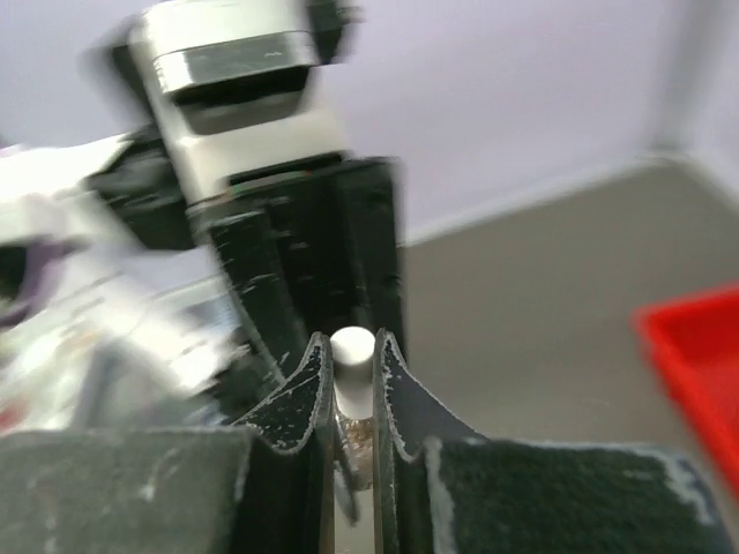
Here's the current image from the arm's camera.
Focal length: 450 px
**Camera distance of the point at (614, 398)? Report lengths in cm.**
around 53.0 cm

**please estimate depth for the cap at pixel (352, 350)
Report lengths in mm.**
around 127 mm

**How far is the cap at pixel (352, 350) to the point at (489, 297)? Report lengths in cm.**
around 56.3 cm

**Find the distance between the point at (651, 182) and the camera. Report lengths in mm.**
around 730 mm

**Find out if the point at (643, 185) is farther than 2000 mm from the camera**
no

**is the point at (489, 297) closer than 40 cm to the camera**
no

